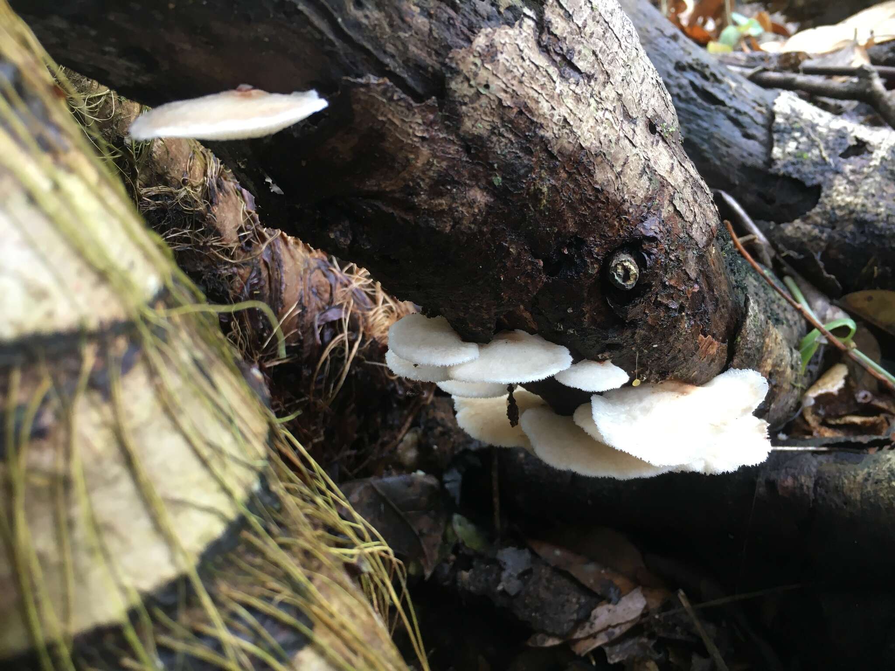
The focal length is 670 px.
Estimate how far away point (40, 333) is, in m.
0.119
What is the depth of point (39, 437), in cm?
12.0
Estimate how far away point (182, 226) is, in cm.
28.0
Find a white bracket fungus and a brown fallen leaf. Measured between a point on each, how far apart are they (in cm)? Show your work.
White bracket fungus: at (595, 424), depth ≈ 21.4 cm
Brown fallen leaf: at (584, 570), depth ≈ 29.1 cm
Offset in the image plane ≈ 7.4 cm
Depth offset = 29.1 − 21.4 = 7.7 cm
Total distance = √(offset in the image plane² + depth offset²) = √(7.4² + 7.7²) = 10.7 cm
